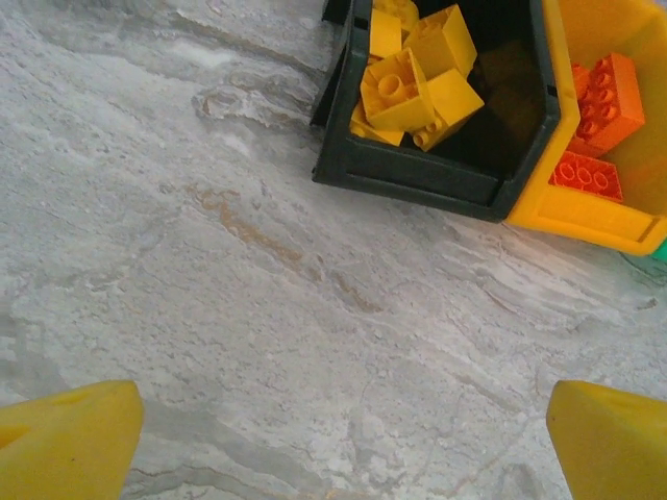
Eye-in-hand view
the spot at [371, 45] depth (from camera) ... 9.8 inches.
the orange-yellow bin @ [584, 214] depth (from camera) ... 9.9 inches.
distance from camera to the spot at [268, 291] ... 8.5 inches.
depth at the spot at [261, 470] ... 7.4 inches.
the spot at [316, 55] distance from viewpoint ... 10.9 inches.
